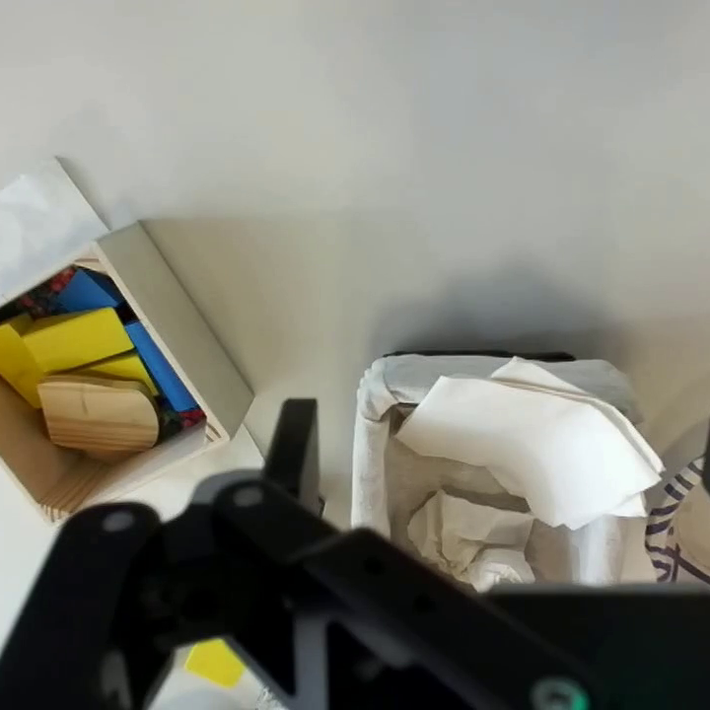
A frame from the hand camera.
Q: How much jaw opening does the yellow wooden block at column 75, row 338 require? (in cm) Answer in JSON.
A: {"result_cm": 3.2}
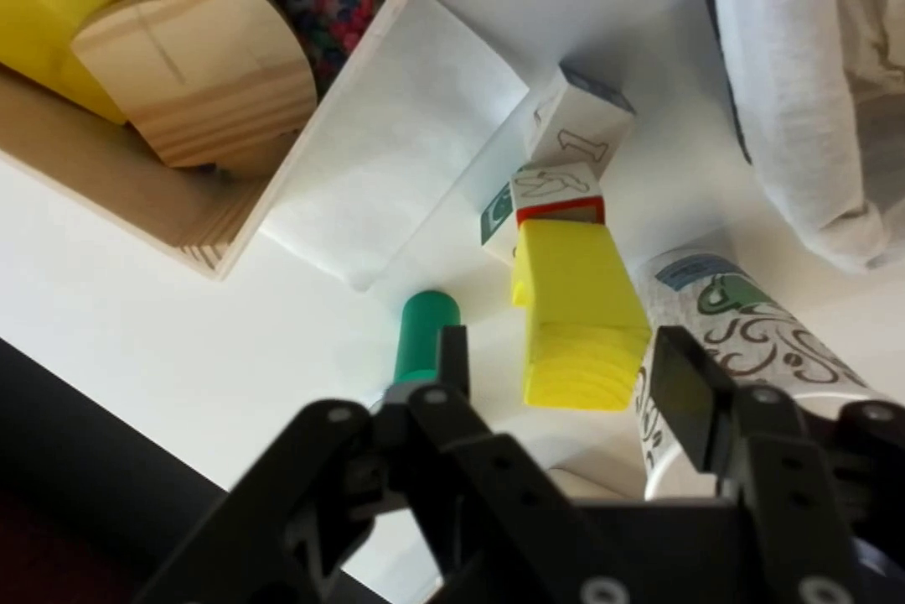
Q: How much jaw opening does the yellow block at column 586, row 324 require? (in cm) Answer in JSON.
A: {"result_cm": 3.1}
